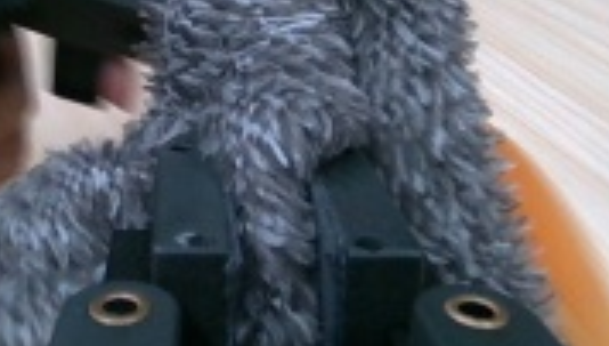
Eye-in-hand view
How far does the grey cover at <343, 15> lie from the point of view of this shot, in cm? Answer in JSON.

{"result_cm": 9.7}

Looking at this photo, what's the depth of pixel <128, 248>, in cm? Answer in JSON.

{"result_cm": 8.4}

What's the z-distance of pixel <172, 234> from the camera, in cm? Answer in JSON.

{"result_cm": 7.6}

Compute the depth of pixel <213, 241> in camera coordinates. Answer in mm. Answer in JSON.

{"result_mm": 76}

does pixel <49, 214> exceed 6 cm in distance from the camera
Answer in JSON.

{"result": true}

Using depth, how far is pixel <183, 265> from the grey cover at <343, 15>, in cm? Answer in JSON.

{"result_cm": 4.1}

